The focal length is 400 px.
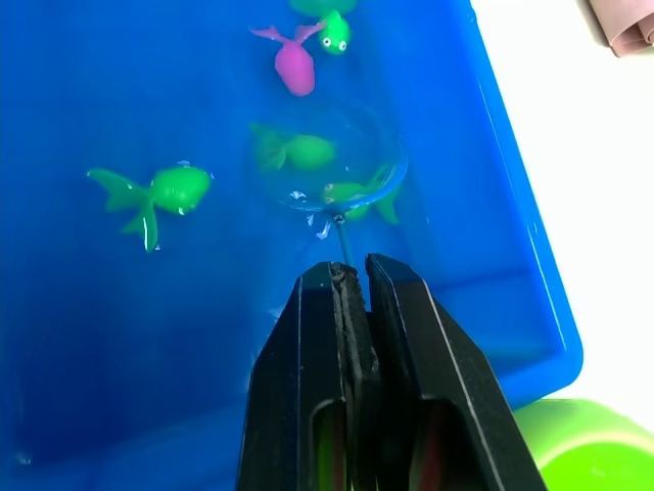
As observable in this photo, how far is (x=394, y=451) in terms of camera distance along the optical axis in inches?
2.39

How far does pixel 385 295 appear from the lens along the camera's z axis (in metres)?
0.073

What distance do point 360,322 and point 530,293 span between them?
12.4cm

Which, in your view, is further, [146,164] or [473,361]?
[146,164]

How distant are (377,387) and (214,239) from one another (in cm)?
12.3

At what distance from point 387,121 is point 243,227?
0.091 meters

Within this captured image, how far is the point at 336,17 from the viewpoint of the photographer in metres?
0.201

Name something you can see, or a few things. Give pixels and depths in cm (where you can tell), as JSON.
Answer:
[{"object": "small blue-rimmed round net", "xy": [330, 169]}, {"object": "pink toy fish", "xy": [293, 69], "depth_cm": 19.0}]

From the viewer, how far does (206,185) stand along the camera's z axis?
17.2cm

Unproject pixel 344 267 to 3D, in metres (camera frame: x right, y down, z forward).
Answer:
(0.004, 0.005, 0.086)

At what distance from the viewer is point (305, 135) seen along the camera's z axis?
19.0 centimetres

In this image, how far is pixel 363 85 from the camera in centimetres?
20.6

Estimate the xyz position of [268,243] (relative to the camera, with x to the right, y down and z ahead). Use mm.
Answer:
(-25, 0, 177)

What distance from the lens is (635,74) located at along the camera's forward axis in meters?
0.358

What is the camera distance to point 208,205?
0.562ft

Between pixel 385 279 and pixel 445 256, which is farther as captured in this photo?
pixel 445 256

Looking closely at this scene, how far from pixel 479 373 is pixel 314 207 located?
0.132 meters
